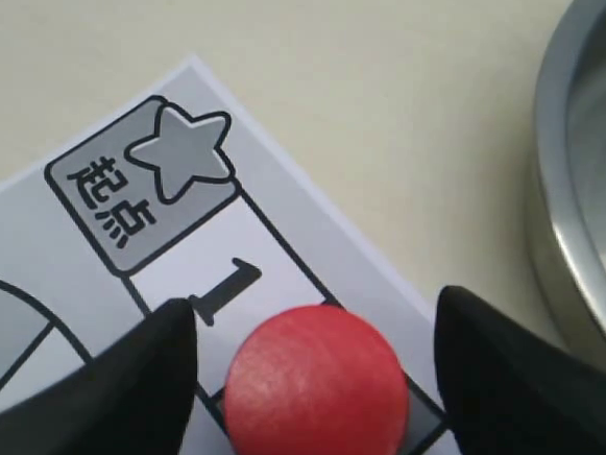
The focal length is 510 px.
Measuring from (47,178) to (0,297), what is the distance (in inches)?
1.65

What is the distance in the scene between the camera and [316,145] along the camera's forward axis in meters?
0.178

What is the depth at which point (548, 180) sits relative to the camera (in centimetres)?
12.1

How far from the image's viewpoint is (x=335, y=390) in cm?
9.7

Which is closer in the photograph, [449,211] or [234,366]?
[234,366]

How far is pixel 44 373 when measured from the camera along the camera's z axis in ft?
0.505

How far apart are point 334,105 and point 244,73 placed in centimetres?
3.6

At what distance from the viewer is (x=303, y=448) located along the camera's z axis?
0.092m

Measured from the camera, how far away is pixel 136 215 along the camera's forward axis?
17.1 cm

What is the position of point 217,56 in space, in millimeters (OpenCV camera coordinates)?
(-32, -65, 193)

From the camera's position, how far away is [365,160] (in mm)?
175

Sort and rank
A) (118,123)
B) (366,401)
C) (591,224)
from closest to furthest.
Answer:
1. (366,401)
2. (591,224)
3. (118,123)

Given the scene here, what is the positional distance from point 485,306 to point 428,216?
2.50 inches

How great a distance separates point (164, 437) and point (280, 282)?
0.069 meters

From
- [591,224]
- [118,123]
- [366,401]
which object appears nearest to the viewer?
[366,401]

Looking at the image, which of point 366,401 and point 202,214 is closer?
point 366,401

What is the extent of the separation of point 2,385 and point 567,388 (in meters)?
0.150

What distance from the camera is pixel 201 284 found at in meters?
0.162

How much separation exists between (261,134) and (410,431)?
0.106m

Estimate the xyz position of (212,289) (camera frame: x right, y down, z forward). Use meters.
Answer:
(-0.028, 0.019, 0.161)

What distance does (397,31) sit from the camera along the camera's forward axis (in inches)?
7.66

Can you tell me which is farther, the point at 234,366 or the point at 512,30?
the point at 512,30

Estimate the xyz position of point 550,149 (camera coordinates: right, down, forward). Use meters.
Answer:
(0.059, -0.019, 0.124)
